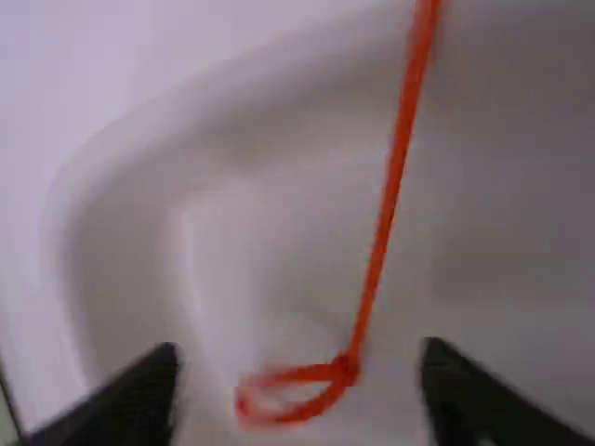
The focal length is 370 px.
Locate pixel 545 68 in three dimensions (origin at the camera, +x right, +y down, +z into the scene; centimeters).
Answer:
(5.9, -3.8, 8.7)

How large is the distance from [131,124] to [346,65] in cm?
9.4

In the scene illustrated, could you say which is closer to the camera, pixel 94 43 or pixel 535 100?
pixel 535 100

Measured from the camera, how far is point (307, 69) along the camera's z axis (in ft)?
0.379

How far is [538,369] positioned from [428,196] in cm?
5.8

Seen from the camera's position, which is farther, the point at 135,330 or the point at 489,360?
the point at 135,330

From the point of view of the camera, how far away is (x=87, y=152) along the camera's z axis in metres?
0.165

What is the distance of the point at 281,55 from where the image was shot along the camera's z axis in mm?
118

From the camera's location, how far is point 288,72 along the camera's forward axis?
4.65 inches

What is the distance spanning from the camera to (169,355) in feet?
0.286

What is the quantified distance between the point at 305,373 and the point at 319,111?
0.094 m

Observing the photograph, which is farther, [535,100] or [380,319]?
[380,319]

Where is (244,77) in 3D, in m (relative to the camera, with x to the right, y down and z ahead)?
(-0.019, -0.052, 0.125)

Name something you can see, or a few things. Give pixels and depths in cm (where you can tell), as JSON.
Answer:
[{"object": "dish", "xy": [120, 204], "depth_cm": 12.4}, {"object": "red cable tie", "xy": [376, 251]}]

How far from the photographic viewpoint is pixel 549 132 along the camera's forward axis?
0.088 meters

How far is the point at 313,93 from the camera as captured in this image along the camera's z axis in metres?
0.108

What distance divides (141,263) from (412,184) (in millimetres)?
105

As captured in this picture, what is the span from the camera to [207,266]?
14.7 cm
